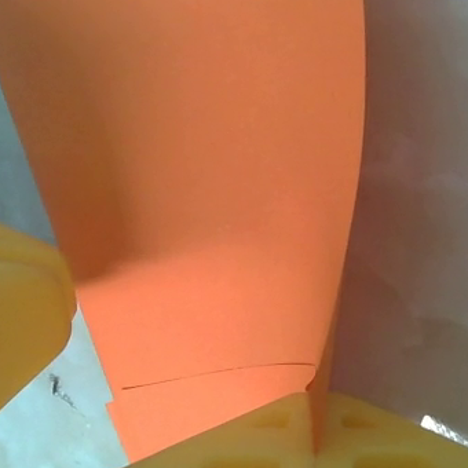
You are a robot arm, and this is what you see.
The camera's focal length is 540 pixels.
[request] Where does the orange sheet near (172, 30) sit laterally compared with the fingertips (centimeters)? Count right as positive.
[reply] -3.1
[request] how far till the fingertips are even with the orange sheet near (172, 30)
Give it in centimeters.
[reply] 5.1
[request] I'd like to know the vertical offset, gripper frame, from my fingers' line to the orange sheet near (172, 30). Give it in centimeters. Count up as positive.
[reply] 5.8
